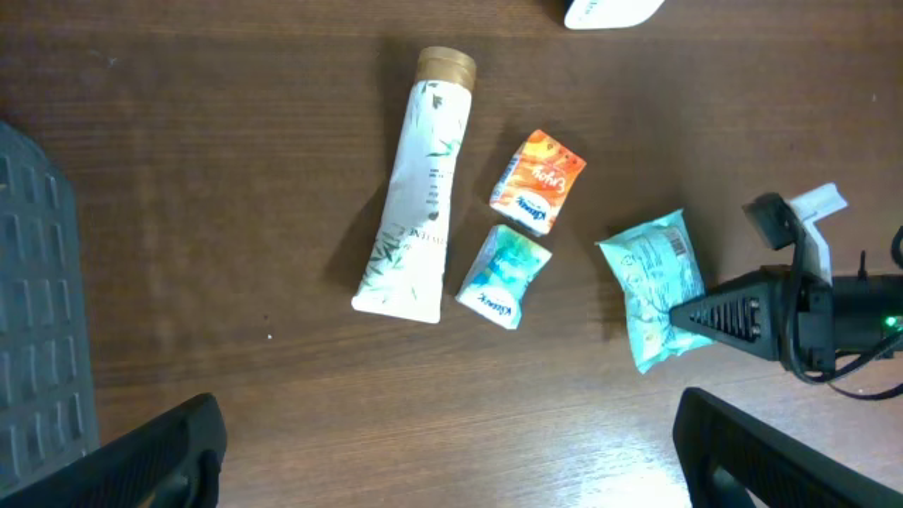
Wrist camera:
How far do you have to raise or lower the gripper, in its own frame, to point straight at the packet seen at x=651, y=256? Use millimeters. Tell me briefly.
Go 100 mm down.
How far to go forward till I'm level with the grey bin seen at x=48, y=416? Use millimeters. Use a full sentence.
In the pointing direction, the distance still to close between the jaws and the grey bin seen at x=48, y=416 is 123 mm.
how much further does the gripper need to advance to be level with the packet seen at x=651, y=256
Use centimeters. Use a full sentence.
In the gripper's forward direction, the gap from the tips to the packet seen at x=651, y=256 measures 28 cm.
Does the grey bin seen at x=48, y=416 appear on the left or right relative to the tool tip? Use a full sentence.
Horizontally, the grey bin seen at x=48, y=416 is offset from the gripper to the left.
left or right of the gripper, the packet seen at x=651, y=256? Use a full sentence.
To center on the packet seen at x=651, y=256, the arm must translate right.
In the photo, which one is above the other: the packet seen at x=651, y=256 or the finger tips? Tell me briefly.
The packet seen at x=651, y=256 appears above the finger tips in the photo.
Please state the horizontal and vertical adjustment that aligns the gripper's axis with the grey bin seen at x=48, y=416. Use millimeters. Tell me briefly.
Go 234 mm to the left and 128 mm down.
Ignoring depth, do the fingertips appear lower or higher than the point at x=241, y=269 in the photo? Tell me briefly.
The fingertips are lower in the photo.
